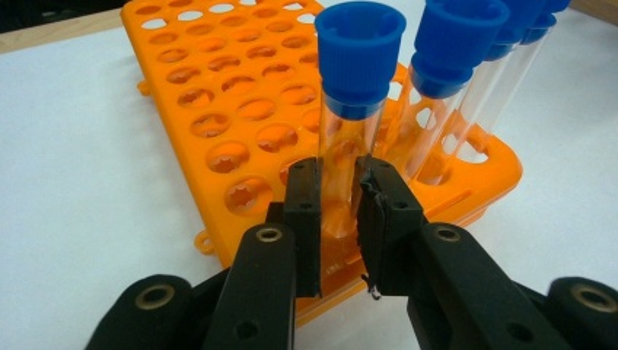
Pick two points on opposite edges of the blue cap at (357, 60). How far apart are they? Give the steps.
Physical size ≈ 1.2 cm
Edge pixels: (319, 60), (395, 60)
Apparent size = 395 − 319 = 76 px
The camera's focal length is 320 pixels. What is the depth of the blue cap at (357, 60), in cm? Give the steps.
Depth = focal length × physical size / apparent size = 320 × 1.2 / 76 = 5.1 cm
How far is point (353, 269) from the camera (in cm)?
8.9
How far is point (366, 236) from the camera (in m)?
0.082
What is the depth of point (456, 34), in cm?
6.1
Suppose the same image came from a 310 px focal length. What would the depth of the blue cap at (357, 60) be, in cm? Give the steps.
Depth = focal length × physical size / apparent size = 310 × 1.2 / 76 = 4.9 cm
